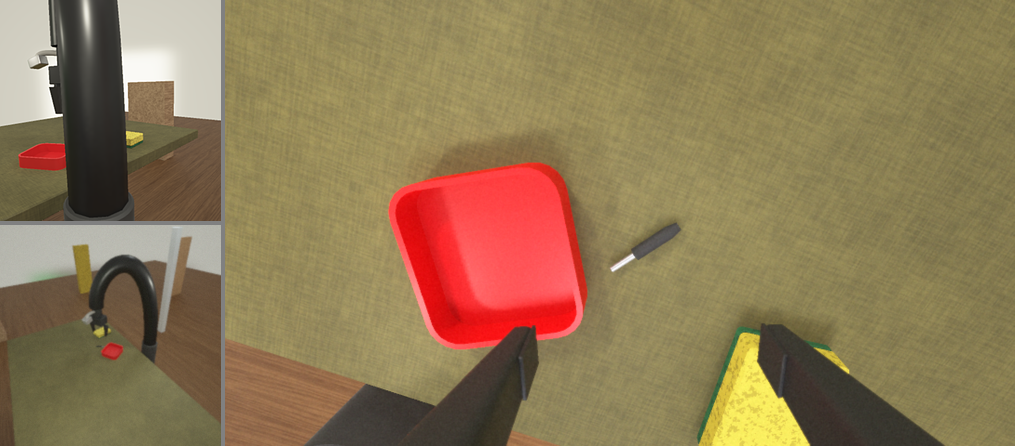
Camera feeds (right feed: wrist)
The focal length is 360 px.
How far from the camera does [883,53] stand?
190 mm

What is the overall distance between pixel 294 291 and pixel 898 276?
394mm

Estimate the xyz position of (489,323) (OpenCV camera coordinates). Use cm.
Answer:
(-8.7, 6.8, 23.8)

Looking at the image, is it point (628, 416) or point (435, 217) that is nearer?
point (435, 217)

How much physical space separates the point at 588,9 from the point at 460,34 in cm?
7.1

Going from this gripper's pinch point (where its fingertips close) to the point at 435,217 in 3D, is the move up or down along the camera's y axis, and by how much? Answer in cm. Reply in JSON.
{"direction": "up", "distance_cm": 4.8}

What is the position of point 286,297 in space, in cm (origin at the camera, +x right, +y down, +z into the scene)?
(-22.5, 5.1, 24.0)

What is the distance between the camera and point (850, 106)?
0.197 m

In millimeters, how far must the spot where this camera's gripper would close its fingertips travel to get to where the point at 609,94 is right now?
135

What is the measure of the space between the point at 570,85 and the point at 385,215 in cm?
14.1

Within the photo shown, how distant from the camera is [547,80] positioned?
0.198m

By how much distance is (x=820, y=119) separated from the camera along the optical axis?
0.655 feet

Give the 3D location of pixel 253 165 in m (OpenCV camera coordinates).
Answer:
(-0.222, -0.035, 0.216)

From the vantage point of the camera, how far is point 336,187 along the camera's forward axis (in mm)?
218

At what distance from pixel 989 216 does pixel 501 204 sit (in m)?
0.292

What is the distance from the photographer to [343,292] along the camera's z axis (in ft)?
0.781

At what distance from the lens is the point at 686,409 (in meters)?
0.257

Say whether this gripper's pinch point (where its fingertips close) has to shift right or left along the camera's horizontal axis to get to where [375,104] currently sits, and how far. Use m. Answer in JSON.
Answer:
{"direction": "left", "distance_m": 0.150}

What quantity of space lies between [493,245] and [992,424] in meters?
0.370

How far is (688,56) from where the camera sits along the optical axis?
0.193 meters

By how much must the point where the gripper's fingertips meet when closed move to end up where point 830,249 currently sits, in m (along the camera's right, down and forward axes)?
(0.120, -0.029, 0.089)

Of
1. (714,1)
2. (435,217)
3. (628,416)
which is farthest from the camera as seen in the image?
(628,416)

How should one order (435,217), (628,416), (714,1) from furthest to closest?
1. (628,416)
2. (435,217)
3. (714,1)

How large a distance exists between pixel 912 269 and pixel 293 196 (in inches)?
15.30

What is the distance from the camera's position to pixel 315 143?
0.211 meters

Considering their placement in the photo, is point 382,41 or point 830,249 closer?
point 382,41

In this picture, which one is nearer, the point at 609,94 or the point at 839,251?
the point at 609,94
